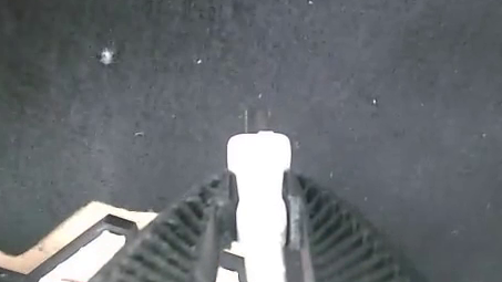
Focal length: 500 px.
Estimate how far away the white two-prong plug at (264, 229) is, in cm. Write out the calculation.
Physical size ~ 1.2 cm
Edges: (236, 229), (286, 229)
Size in the image = 286 - 236 = 50 px
Distance from the camera = focal length * physical size / size in the image = 500 * 1.2 / 50 = 12.0 cm
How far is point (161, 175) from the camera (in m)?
0.213
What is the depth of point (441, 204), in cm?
21.6
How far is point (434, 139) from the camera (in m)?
0.204
